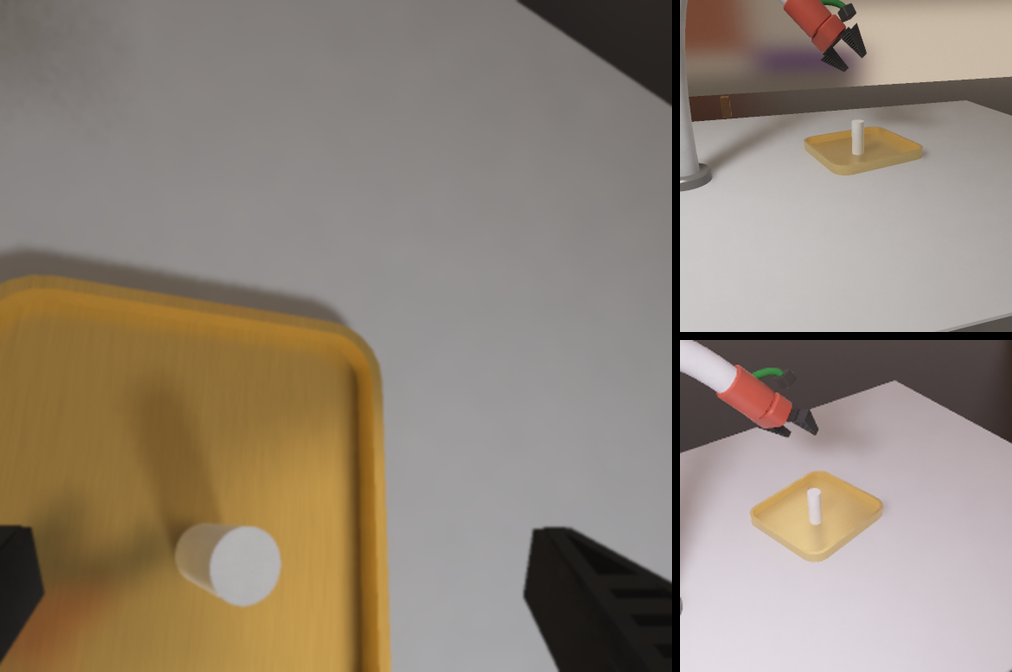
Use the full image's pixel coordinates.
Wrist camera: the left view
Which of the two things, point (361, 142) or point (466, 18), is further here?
point (466, 18)

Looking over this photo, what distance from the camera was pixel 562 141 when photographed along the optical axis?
0.50 meters

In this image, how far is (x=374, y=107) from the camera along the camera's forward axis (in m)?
0.40

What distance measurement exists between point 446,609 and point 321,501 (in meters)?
0.10

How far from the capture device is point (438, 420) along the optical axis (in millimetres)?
344

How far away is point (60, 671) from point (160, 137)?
28.0 cm

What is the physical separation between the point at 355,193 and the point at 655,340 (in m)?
0.30

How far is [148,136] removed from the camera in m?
0.31

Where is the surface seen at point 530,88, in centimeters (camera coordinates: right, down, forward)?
(18.1, -23.0, 50.1)

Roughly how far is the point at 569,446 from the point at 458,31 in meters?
0.37

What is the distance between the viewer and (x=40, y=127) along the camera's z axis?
28.5cm

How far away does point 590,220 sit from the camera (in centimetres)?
47.9

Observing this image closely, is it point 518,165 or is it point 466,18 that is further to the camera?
point 466,18

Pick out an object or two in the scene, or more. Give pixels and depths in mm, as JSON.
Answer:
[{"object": "tray", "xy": [163, 457], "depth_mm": 260}, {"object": "cylinder", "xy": [230, 561], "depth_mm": 191}]

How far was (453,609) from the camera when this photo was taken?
0.31 meters

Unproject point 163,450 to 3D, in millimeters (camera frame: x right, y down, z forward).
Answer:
(-87, 58, 261)

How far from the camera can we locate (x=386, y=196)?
1.251 ft

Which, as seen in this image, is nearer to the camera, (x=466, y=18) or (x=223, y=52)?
(x=223, y=52)
